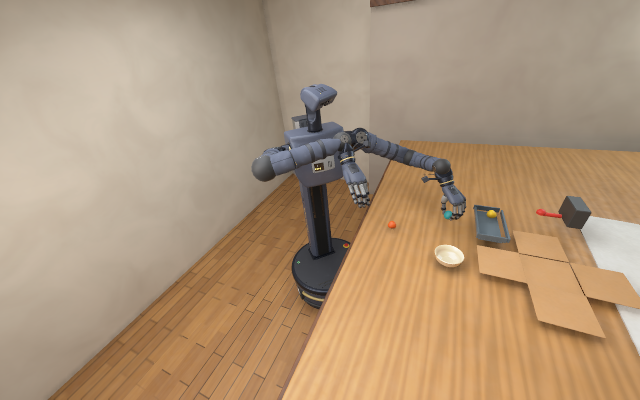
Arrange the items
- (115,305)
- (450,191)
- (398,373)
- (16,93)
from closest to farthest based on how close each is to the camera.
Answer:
(398,373), (450,191), (16,93), (115,305)

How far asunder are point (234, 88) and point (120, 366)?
235.2cm

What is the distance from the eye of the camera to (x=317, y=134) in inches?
46.88

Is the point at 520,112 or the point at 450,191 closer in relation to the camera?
the point at 450,191

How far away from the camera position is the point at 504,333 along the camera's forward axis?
0.787 meters

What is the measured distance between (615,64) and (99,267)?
12.019 feet

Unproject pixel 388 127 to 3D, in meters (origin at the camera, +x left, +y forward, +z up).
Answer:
(-0.688, 2.479, 0.728)

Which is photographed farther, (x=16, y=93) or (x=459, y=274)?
(x=16, y=93)

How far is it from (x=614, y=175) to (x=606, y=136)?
66.8cm

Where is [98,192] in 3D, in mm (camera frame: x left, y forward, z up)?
(1379, 1537, 47)

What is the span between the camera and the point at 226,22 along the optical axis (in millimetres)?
2217

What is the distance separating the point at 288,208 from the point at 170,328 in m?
1.565

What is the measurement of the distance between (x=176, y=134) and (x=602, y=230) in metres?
2.619

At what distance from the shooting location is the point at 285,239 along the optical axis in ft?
8.026

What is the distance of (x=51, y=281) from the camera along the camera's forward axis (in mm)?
1398

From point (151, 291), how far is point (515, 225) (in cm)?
246.6

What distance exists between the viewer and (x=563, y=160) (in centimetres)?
166.4

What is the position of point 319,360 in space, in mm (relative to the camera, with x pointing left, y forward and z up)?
(2, 773, -503)

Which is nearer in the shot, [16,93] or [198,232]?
[16,93]

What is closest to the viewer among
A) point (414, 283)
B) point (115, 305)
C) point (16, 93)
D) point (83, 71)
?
point (414, 283)

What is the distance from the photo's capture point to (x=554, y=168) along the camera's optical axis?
1.590 m

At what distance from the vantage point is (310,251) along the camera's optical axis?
1.882 metres

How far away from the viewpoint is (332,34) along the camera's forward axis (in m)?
2.480
